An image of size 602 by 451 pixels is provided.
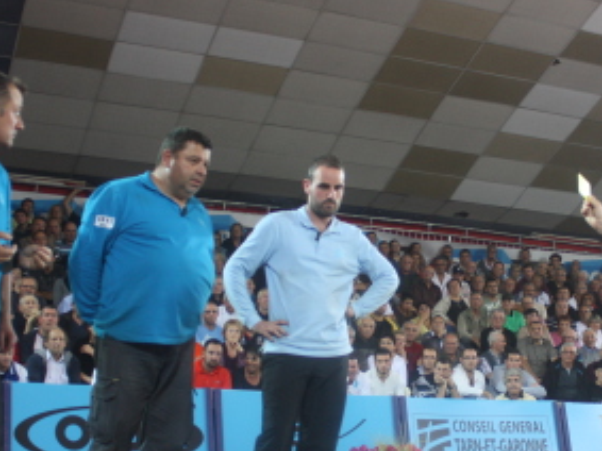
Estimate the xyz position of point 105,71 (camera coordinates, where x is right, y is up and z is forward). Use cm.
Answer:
(-251, 199, 1246)

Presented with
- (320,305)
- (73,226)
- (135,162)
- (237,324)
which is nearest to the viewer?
(320,305)

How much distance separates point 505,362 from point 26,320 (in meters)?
5.21

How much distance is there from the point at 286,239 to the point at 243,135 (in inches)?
350

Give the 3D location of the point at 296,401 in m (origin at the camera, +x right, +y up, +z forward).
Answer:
(-0.02, -0.89, 4.57)

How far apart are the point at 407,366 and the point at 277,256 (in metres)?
5.11

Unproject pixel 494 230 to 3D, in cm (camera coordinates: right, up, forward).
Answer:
(346, -9, 1598)

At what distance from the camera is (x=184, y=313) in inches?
171

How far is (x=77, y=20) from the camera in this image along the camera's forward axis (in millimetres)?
11759

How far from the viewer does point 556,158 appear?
14.5 meters

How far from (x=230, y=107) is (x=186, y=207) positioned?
342 inches

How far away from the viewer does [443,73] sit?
12.8m

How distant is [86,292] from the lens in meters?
4.37

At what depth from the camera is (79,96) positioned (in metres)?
12.8

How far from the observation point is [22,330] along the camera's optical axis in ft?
28.4

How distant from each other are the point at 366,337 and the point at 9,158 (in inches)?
260

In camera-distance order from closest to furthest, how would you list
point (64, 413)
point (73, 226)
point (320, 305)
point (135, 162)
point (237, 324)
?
point (320, 305), point (64, 413), point (237, 324), point (73, 226), point (135, 162)

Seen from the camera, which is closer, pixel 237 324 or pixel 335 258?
pixel 335 258

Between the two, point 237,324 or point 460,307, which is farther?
point 460,307

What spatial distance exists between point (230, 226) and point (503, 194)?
4.73 m

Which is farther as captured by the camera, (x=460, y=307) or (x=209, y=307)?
(x=460, y=307)

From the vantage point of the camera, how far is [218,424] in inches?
278

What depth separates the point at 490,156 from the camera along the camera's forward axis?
47.1 feet
